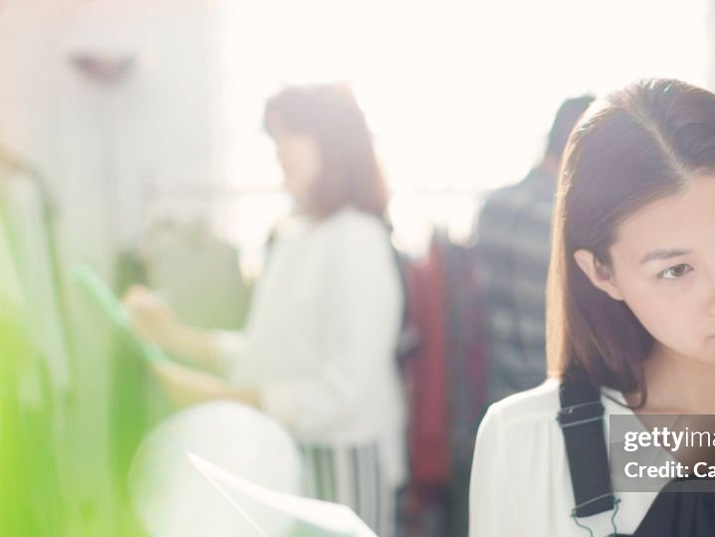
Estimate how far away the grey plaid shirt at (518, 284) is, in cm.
219.8
